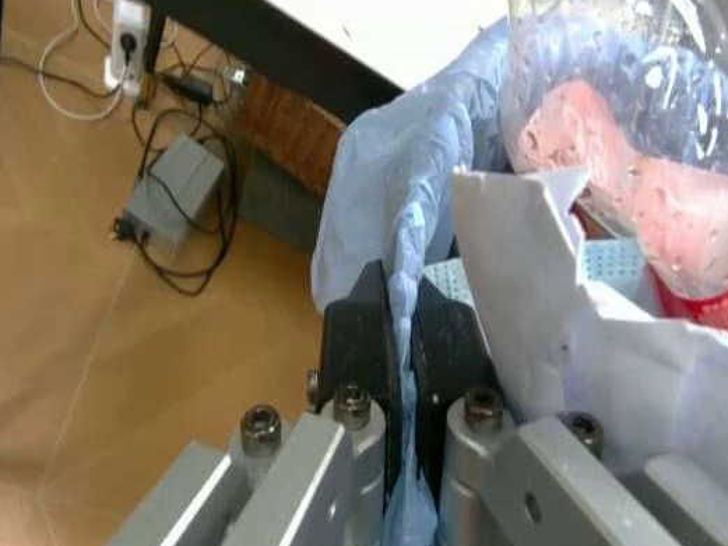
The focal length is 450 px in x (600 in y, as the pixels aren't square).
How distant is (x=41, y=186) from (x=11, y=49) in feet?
1.078

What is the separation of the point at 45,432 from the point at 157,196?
442mm

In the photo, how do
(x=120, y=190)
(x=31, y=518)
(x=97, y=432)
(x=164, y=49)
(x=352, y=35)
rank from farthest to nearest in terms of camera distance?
(x=164, y=49) > (x=120, y=190) > (x=97, y=432) > (x=31, y=518) > (x=352, y=35)

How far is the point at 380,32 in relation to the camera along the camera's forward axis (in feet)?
0.930

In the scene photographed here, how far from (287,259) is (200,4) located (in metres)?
0.909

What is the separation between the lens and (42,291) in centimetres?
85.9

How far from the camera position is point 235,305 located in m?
1.044

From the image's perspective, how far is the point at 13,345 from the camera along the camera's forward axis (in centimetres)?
79.4

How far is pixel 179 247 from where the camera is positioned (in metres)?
1.033

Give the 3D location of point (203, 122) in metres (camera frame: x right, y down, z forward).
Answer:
(-0.447, -0.314, 1.259)

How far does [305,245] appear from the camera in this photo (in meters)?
1.189

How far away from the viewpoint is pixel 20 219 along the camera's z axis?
2.956ft

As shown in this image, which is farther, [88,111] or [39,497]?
[88,111]

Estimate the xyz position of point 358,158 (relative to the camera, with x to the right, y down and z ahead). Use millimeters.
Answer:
(-2, -28, 148)

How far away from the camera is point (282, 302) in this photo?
1108 mm

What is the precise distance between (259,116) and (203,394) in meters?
0.494

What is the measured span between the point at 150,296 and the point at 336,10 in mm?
829

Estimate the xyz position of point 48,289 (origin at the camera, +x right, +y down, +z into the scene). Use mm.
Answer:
(-616, 25, 866)

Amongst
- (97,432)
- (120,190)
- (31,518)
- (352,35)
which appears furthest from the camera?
(120,190)

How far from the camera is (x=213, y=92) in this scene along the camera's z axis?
1.319m

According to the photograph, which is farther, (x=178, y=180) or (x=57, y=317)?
(x=178, y=180)

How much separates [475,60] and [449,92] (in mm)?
17

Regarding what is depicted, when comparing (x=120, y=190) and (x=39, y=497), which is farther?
(x=120, y=190)
